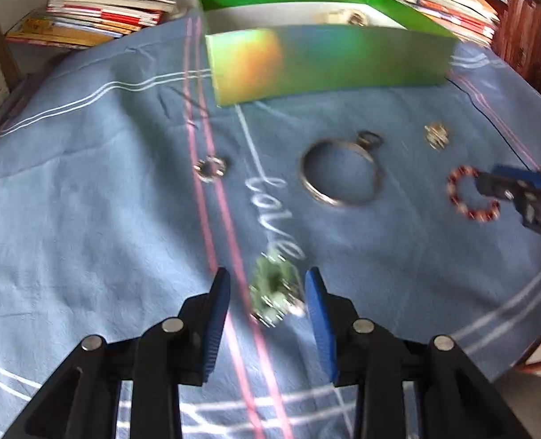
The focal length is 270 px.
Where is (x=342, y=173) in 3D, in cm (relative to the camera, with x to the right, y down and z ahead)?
(5.2, -3.3, 19.3)

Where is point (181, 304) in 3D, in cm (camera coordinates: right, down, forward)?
(-5.0, 4.9, 14.5)

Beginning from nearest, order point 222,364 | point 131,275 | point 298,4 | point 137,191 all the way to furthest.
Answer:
point 222,364
point 131,275
point 137,191
point 298,4

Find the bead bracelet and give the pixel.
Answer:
[455, 194]

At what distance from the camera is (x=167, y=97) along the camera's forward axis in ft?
0.802

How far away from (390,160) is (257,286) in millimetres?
142

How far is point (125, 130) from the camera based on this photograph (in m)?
0.213

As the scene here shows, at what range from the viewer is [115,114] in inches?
8.83

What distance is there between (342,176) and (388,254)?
0.066m

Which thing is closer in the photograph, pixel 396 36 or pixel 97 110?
pixel 396 36

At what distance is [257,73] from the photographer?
0.209 metres

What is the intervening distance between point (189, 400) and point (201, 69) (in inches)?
12.14

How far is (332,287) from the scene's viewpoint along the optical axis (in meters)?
0.151

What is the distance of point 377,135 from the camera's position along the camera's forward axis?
21.4 centimetres

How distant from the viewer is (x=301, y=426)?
0.361ft

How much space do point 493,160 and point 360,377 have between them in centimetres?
26.3

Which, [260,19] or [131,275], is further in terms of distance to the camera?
[260,19]

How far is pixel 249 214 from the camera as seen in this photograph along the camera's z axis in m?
0.176
